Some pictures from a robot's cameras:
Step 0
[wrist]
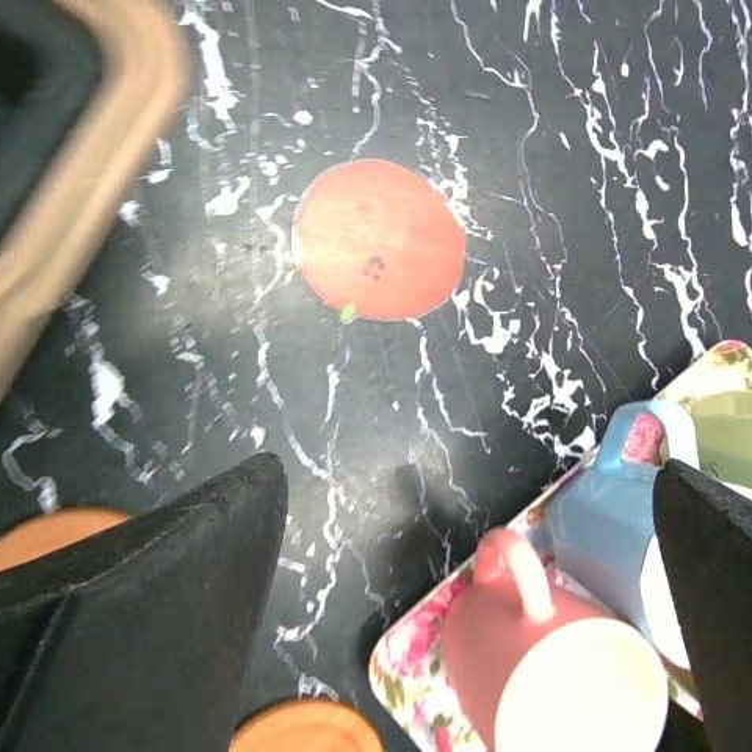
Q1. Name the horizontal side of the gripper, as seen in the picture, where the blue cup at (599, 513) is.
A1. right

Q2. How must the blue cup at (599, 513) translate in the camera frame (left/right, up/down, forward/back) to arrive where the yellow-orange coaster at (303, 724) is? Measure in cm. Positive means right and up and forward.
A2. -14.5, -11.0, +1.9

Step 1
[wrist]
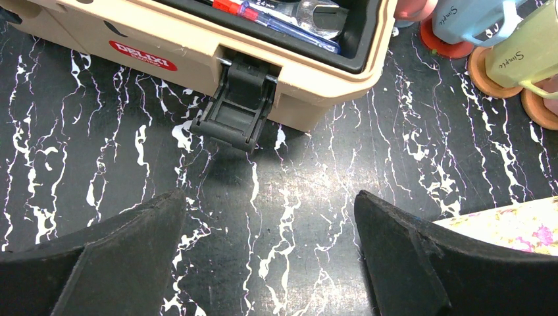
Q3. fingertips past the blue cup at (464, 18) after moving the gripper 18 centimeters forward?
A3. No

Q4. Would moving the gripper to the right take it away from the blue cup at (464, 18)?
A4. No

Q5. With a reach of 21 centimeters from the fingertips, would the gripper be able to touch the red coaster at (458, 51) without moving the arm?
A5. No

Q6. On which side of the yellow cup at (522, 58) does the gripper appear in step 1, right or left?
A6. left

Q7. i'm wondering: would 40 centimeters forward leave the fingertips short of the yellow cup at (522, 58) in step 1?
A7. No

